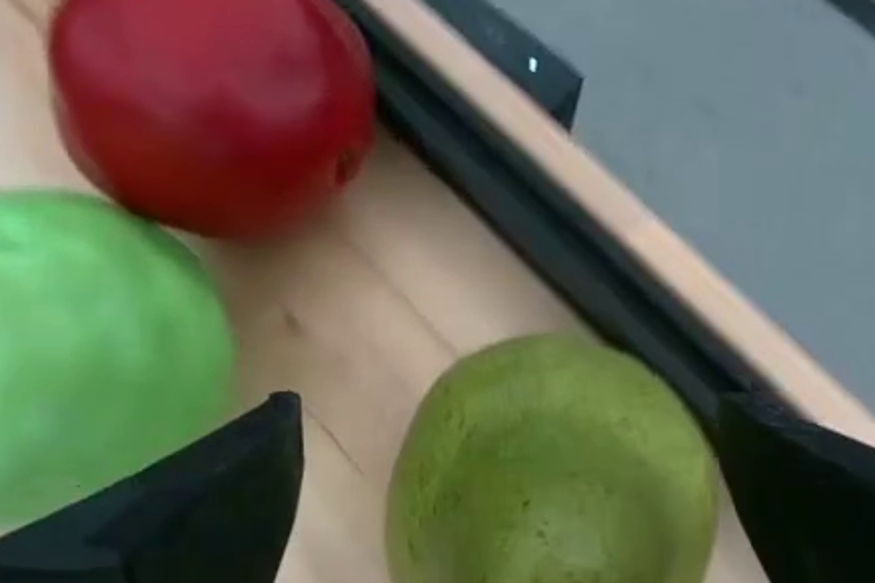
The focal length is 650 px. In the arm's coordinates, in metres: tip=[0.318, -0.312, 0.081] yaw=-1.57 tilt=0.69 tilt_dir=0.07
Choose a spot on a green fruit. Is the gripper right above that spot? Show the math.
Green fruit: at (30, 340)
Going straight down, the gripper lands at: (513, 464)
Offset right in the picture: about -0.093 m
Offset up in the picture: about 0.016 m
Picture right, in the arm's axes = (cos(yaw), sin(yaw)) = (cos(-1.57), sin(-1.57)) = (0.001, -1.000)
Picture up, in the arm's axes = (-sin(yaw), cos(yaw)) = (1.000, 0.001)
Move = offset right * picture right + offset up * picture up = -0.093 * (0.001, -1.000) + 0.016 * (1.000, 0.001) = (0.016, 0.093) m
Target = tip + move = (0.318, -0.312) + (0.016, 0.093) = (0.334, -0.219) m
Length of the move = sqrt(0.016^2 + 0.093^2) = 0.094 m
Lined up (within 0.02 m)? 0.094 >= 0.02, so no
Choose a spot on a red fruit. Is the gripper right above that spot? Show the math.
Red fruit: at (212, 72)
Going straight down, the gripper lands at: (513, 464)
Offset right in the picture: about -0.065 m
Offset up in the picture: about 0.076 m
Picture right, in the arm's axes = (cos(yaw), sin(yaw)) = (cos(-1.57), sin(-1.57)) = (0.001, -1.000)
Picture up, in the arm's axes = (-sin(yaw), cos(yaw)) = (1.000, 0.001)
Move = offset right * picture right + offset up * picture up = -0.065 * (0.001, -1.000) + 0.076 * (1.000, 0.001) = (0.076, 0.065) m
Target = tip + move = (0.318, -0.312) + (0.076, 0.065) = (0.394, -0.247) m
Length of the move = sqrt(0.076^2 + 0.065^2) = 0.100 m
Lined up (within 0.02 m)? 0.100 >= 0.02, so no
